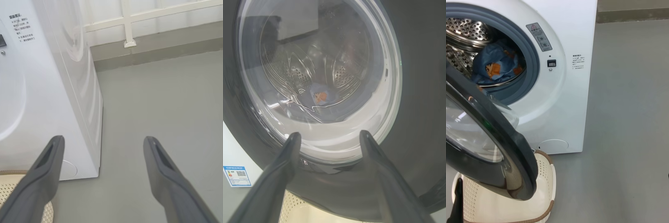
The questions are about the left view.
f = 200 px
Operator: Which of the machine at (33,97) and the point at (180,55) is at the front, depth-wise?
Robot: It's the machine at (33,97).
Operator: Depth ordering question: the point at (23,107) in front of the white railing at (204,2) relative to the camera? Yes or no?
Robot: Yes
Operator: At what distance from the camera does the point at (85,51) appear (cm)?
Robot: 62.7 centimetres.
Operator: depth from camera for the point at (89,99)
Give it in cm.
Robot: Looks like 59.6 centimetres.
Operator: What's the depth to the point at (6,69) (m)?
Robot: The camera is 0.390 metres from the point at (6,69).
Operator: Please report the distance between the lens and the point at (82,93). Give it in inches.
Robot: Approximately 21.0 inches.
